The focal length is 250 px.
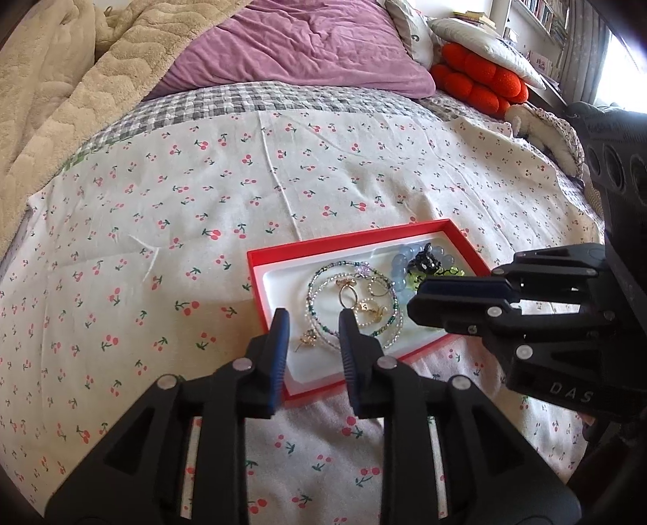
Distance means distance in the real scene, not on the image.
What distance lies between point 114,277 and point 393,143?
0.41m

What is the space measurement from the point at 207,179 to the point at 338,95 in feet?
1.04

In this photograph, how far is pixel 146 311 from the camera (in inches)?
6.07

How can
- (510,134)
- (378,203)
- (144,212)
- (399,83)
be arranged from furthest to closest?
(399,83) > (510,134) > (378,203) > (144,212)

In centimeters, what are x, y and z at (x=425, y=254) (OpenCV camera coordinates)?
(7.6, -0.5, 17.5)

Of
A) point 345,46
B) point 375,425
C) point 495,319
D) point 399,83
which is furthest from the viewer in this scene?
point 399,83

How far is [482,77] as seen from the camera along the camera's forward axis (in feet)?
1.77

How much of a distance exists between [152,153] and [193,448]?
0.32 m

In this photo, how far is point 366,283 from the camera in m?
0.17

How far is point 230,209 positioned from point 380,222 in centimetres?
15.5

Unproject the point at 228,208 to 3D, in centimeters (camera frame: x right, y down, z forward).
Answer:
(-9.3, -5.3, 22.8)

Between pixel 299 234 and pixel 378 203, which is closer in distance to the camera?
pixel 299 234

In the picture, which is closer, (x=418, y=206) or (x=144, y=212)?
(x=144, y=212)

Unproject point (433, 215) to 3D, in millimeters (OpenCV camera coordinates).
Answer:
(127, -53, 265)

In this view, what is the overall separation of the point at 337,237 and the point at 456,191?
0.24 meters

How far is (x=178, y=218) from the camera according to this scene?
0.21 meters

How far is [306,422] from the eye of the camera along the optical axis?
140mm

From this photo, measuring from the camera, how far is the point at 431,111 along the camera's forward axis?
551 mm

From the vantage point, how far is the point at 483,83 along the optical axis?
22.25 inches

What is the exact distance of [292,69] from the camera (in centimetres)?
43.3

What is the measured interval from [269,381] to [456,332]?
9.0 centimetres

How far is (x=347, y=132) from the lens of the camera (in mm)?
332

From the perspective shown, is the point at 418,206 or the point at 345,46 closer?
the point at 418,206
